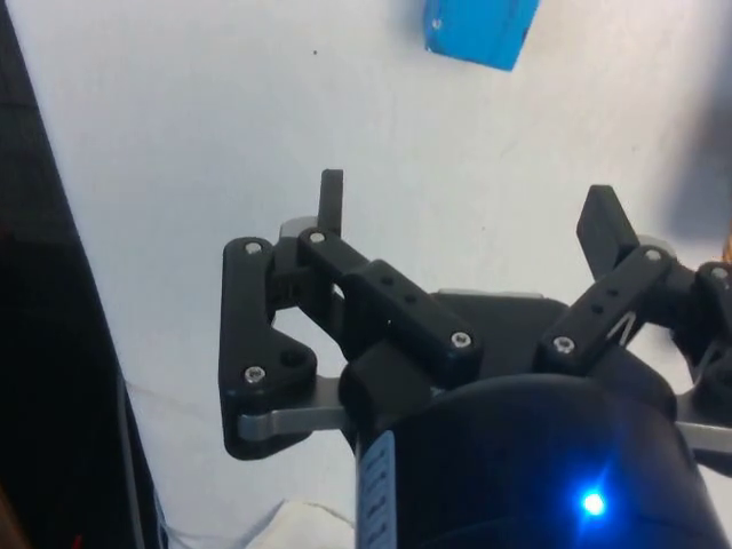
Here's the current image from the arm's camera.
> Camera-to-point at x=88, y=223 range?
It's 513mm away.
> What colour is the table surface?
The table surface is white.
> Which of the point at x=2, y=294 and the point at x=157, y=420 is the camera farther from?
The point at x=2, y=294.
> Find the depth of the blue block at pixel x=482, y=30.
355mm, roughly.
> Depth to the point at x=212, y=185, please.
The depth is 487mm.
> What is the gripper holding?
Nothing, it's empty.
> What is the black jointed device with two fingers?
Gripper
